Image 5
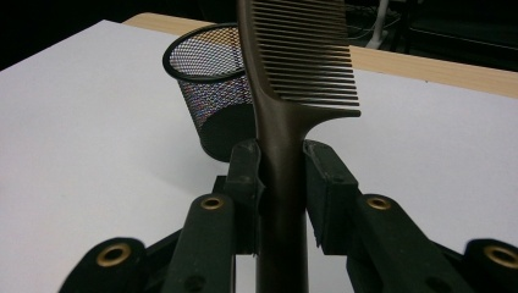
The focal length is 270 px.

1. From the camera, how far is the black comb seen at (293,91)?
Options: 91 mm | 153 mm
91 mm
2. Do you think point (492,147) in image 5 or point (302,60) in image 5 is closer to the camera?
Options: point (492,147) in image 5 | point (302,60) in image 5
point (302,60) in image 5
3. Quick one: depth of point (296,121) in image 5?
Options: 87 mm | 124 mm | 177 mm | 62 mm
87 mm
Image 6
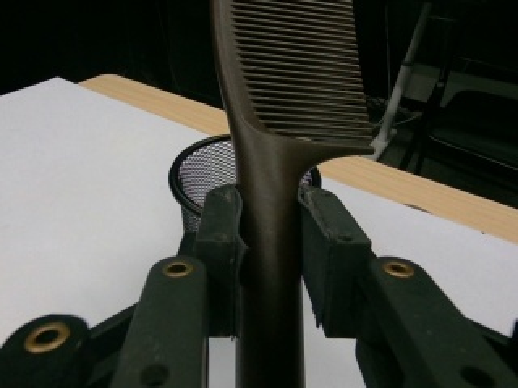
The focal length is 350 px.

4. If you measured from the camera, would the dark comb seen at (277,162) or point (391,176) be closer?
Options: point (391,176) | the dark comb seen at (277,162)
the dark comb seen at (277,162)
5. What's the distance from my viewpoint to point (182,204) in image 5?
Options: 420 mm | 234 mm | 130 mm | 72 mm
234 mm
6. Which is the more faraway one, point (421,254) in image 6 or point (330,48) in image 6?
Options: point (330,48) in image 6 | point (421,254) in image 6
point (421,254) in image 6
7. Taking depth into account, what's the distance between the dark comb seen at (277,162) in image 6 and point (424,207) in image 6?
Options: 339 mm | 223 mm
339 mm
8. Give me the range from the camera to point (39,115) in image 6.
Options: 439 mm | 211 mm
439 mm
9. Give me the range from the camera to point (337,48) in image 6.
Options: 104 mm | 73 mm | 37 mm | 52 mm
104 mm
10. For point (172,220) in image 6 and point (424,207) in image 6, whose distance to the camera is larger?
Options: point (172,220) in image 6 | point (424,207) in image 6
point (424,207) in image 6
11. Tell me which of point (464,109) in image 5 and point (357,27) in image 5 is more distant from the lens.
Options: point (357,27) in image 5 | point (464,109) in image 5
point (357,27) in image 5
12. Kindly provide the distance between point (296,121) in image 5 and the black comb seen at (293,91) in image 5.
11 mm
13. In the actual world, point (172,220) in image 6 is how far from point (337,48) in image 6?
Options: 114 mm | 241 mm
241 mm
